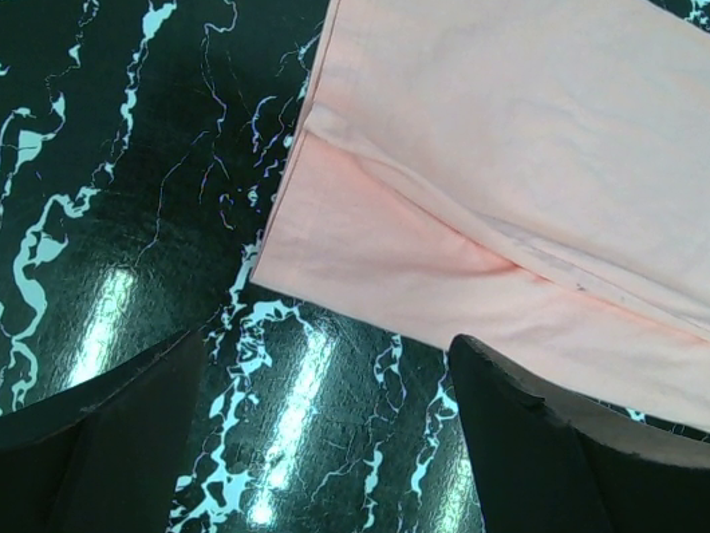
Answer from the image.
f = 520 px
deeper of point (x=219, y=489) and point (x=614, y=221): point (x=614, y=221)
point (x=219, y=489) to point (x=614, y=221) dist: 34.8 cm
camera range to point (x=300, y=221): 34.0 cm
which farther point (x=212, y=70) vs point (x=689, y=20): point (x=689, y=20)
depth to point (x=414, y=354): 36.1 cm
point (x=654, y=339) range from camera: 41.2 cm
